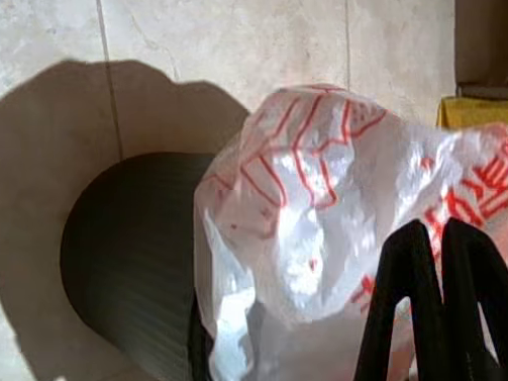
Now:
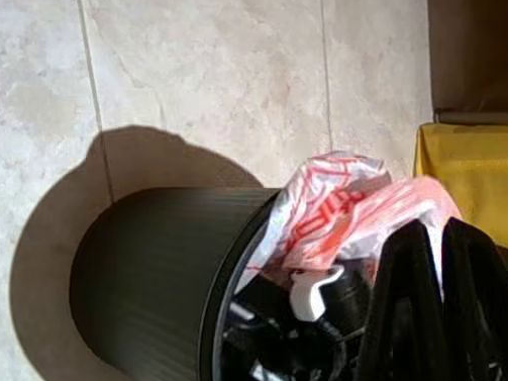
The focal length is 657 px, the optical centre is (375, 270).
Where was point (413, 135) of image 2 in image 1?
[435, 109]
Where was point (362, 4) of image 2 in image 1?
out of view
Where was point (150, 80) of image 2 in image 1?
[165, 41]
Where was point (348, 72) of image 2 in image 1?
[370, 40]
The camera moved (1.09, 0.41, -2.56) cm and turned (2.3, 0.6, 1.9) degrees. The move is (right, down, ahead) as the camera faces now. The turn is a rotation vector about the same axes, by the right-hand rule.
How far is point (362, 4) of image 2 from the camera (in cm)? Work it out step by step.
In image 1: out of view, so can't triangulate
Depth ≈ 84.6 cm
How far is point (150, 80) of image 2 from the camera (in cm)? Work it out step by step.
In image 1: (165, 41)
Lens distortion: small
Corrected for the turn = (165, 41) rotated by (-2.3, -0.6, -1.9) degrees = (153, 77)
Disparity in x = 153 - 150 = 3 px, too small to triangulate
Depth ≈ 65.6 cm
